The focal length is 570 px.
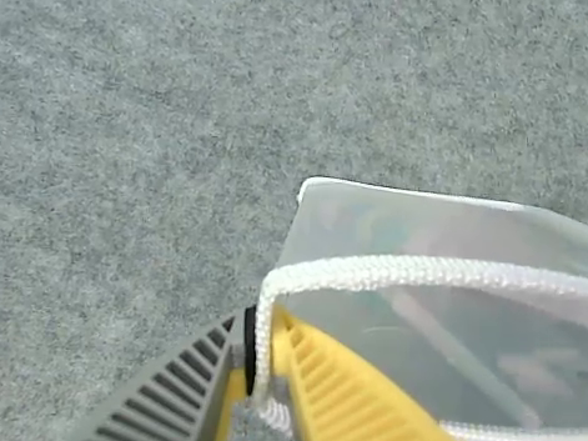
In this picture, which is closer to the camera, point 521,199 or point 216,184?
point 216,184

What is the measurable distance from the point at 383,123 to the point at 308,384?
0.243 m

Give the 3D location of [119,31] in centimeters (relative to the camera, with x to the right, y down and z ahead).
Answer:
(-9.5, -10.2, 31.0)

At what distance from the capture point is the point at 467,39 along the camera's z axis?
34.9 cm

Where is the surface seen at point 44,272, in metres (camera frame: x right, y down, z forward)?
(-0.127, 0.027, 0.287)

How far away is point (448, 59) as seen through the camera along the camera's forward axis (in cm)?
34.5

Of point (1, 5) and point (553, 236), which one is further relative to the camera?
point (553, 236)

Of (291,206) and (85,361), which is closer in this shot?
(85,361)

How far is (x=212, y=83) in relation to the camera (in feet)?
1.036

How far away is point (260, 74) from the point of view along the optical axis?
12.66 inches

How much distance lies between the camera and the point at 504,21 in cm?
35.5

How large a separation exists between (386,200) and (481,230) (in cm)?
5.5

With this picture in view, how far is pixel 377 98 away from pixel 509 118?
83 mm

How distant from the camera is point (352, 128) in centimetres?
32.8

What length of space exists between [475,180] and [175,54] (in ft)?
0.611

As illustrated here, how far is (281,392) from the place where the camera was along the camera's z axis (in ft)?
0.411

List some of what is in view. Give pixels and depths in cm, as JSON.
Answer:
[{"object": "gray tabletop", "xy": [89, 130], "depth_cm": 30.0}]

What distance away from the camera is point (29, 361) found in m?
0.280
